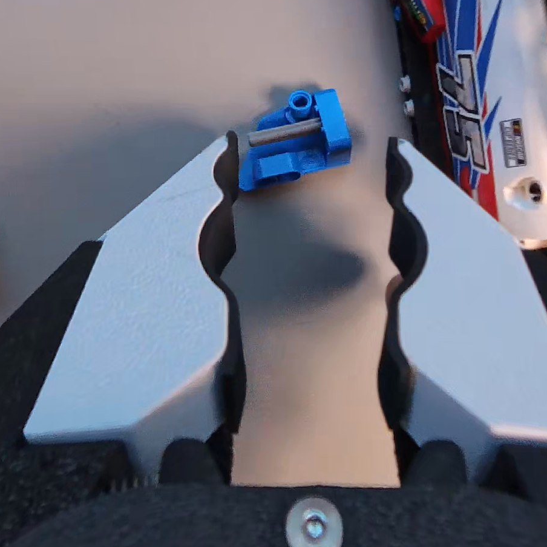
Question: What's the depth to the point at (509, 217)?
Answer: 123mm.

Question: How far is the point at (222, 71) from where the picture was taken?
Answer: 156mm.

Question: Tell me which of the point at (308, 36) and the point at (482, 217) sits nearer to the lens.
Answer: The point at (482, 217).

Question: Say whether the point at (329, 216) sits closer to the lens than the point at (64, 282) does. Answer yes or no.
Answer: No.

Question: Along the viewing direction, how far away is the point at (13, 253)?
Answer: 167mm.

